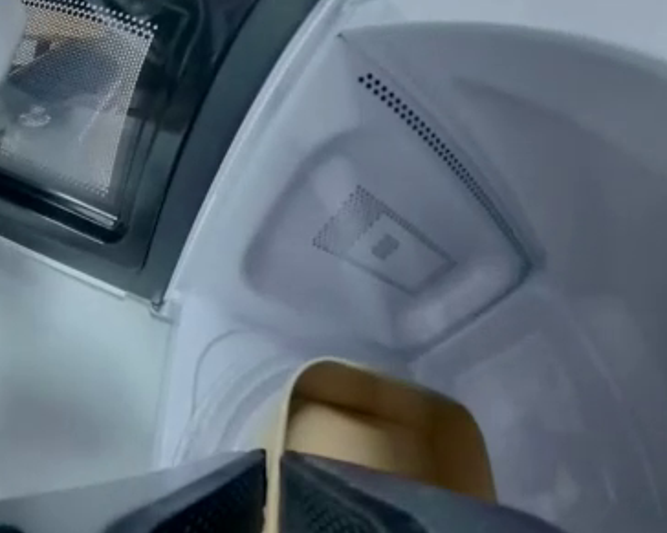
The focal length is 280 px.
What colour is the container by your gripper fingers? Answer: Yellowish beige
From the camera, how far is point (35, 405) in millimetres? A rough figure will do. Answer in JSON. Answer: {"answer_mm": 90}
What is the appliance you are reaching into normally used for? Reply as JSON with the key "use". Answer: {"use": "heating food"}
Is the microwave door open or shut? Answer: Open
